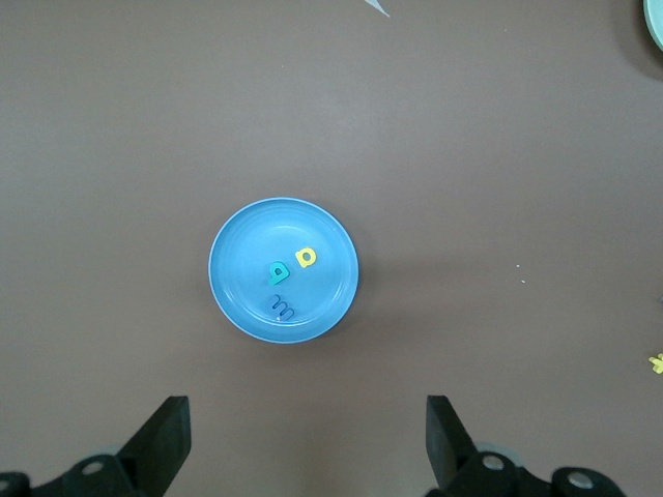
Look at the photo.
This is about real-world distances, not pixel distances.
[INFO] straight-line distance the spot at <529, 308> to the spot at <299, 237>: 33.6 centimeters
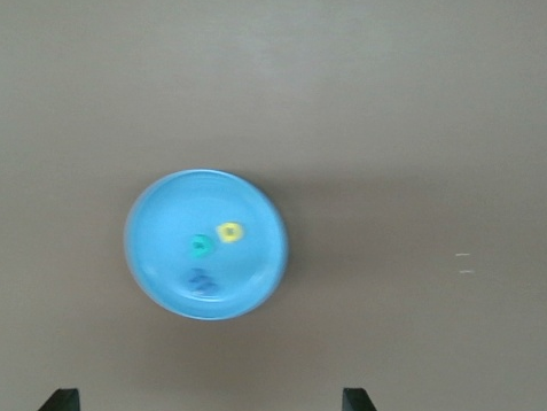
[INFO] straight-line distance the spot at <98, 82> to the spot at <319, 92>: 26.3 centimeters
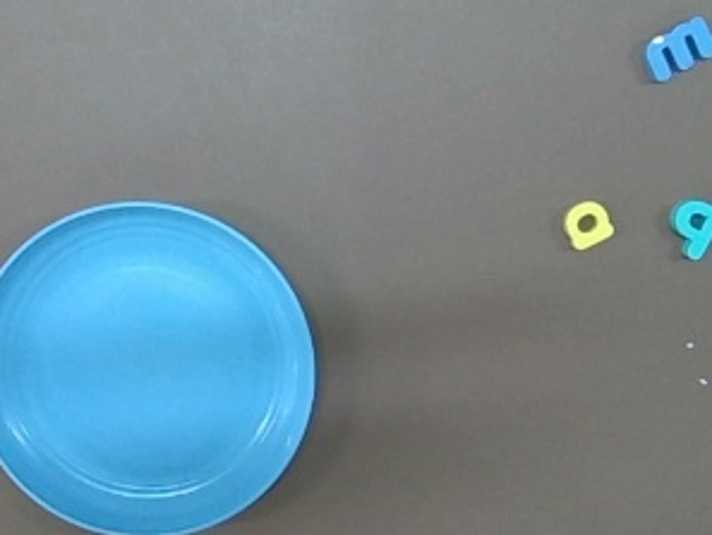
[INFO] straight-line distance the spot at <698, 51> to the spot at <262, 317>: 28.4 centimeters
